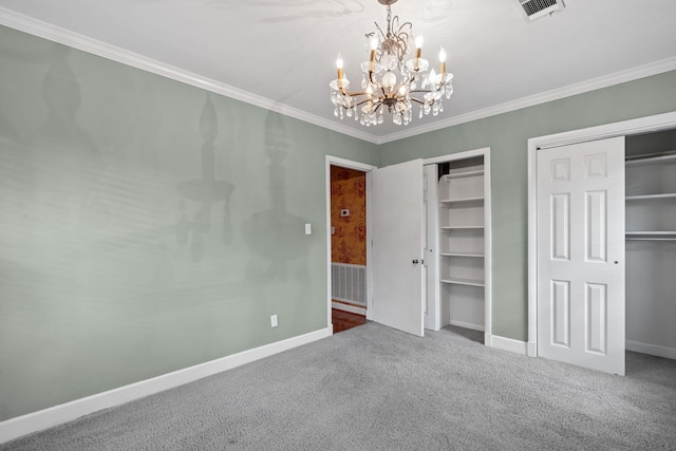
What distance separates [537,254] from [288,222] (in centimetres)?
253

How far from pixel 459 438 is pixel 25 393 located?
270 cm

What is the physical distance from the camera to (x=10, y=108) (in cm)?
191

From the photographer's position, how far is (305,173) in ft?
11.5

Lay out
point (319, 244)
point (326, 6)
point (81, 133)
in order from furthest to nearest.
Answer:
1. point (319, 244)
2. point (81, 133)
3. point (326, 6)

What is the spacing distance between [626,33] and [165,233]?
3.63 meters

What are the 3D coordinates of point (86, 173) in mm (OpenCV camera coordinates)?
(-1745, -358, 2156)

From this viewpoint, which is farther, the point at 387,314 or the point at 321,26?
the point at 387,314

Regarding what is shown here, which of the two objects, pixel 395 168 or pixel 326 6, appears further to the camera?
pixel 395 168

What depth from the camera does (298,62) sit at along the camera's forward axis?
2445 millimetres

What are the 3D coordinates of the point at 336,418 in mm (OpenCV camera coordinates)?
(-11, 1303, 2100)

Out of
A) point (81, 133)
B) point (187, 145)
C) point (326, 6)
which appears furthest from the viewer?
point (187, 145)

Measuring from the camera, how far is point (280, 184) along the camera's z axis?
128 inches

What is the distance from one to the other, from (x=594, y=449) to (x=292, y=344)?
2.50 meters

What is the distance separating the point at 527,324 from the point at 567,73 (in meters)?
2.36

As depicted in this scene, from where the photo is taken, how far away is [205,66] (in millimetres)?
2514

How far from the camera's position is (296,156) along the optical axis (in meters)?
3.41

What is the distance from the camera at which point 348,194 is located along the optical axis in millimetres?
4969

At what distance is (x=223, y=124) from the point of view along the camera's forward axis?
286cm

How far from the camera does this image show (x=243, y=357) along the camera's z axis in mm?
2947

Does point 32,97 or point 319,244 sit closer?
point 32,97

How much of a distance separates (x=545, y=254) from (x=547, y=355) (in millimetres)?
988

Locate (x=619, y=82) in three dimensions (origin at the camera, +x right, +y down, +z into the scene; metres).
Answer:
(2.44, -1.24, 2.70)
